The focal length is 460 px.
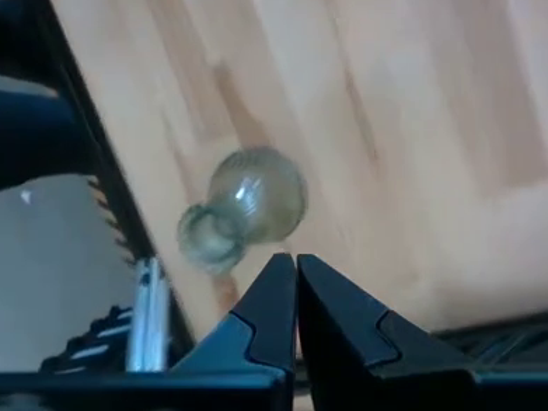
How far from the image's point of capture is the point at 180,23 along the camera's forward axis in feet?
0.970

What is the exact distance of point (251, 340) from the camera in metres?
0.065

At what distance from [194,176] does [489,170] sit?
7.51 inches

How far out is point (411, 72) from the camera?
0.855 ft

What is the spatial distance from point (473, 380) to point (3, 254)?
1.636m

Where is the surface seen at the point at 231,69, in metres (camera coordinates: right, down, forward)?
(-0.027, -0.088, 0.292)

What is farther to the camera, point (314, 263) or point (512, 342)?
point (512, 342)

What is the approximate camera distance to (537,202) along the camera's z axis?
0.258m

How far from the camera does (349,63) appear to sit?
10.59 inches

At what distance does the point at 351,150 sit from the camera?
0.281 meters

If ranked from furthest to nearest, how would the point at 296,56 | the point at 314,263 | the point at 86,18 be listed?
the point at 86,18 → the point at 296,56 → the point at 314,263

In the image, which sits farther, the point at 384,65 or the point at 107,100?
the point at 107,100

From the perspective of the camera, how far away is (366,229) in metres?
0.289

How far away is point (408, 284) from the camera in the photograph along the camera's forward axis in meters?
0.289

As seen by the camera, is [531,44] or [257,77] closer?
[531,44]

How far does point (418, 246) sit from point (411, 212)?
22 mm

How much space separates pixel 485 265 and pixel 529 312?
3.7 cm

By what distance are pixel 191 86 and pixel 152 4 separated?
0.060m

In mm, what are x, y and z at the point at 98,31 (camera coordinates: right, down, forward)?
(-124, -123, 313)

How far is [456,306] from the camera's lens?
284mm

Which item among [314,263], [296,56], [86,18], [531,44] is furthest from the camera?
[86,18]

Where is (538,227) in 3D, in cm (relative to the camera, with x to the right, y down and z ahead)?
(15.0, 1.3, 26.0)

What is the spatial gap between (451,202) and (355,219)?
0.190ft
